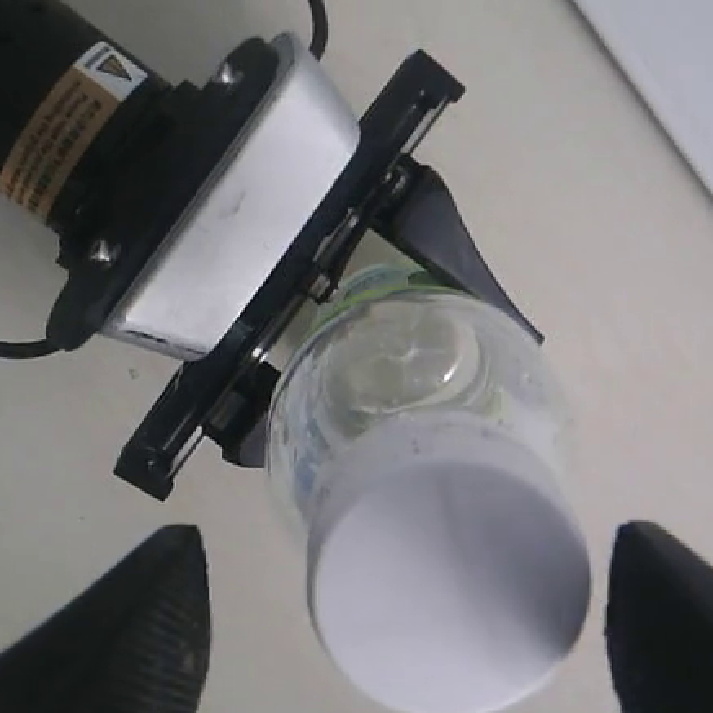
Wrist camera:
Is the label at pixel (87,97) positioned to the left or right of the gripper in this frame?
I'd say left.
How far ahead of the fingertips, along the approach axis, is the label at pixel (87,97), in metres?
Approximately 0.140 metres.
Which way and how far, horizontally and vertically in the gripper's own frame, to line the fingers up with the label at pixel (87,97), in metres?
It's 0.089 metres to the left and 0.063 metres up.
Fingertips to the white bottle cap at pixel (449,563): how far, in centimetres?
That's about 1.2 centimetres.
